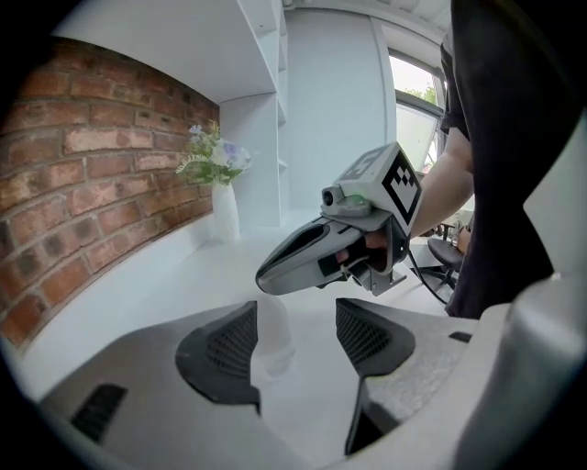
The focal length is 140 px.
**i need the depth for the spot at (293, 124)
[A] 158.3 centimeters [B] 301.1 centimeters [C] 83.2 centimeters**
C

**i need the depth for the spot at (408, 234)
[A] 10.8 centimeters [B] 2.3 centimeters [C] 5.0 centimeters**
A

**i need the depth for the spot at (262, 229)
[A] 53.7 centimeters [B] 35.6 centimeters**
A

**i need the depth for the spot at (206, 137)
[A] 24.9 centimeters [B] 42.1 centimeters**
A

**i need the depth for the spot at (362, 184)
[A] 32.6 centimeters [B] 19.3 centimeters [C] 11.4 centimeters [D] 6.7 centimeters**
C

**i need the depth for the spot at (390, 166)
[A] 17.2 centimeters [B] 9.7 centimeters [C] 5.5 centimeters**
B

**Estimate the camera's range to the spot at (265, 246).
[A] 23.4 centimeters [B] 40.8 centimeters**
B

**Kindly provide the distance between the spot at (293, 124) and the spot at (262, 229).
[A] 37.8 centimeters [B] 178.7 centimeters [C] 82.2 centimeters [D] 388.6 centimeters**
C

